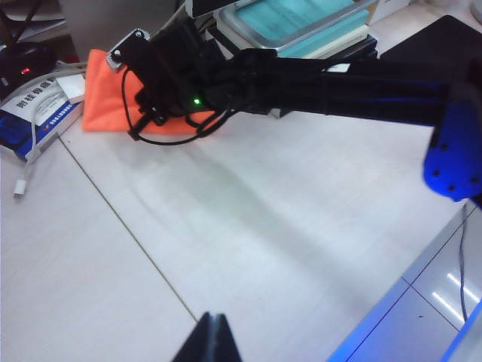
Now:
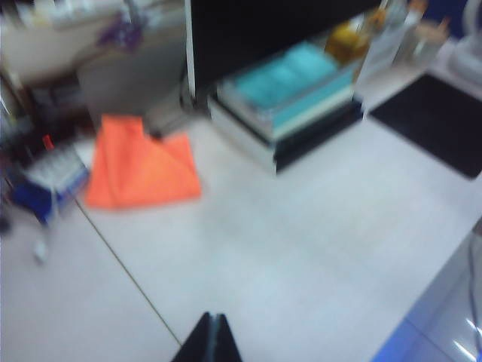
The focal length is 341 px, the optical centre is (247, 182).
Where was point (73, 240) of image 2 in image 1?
[57, 178]
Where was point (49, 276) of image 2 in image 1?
[31, 215]
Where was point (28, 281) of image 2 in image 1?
[8, 220]
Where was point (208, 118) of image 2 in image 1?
hidden
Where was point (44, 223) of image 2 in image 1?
[22, 159]
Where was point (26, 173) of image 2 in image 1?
[3, 103]
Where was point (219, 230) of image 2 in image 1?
[216, 174]
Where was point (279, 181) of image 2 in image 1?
[282, 124]
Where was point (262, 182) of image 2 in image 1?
[264, 125]
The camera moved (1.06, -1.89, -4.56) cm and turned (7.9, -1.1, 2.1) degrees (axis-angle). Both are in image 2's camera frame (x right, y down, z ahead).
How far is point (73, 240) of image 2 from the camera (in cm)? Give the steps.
In image 1: (57, 178)
Lens distortion: small
Corrected for the turn = (57, 178) rotated by (-7.9, 1.1, -2.1) degrees = (65, 232)
Disparity in x = 65 - 73 = -8 px, too small to triangulate
Depth by eye ≈ 56.0 cm
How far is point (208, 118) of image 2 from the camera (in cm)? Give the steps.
In image 1: hidden, so can't triangulate
Depth by eye ≈ 78.1 cm
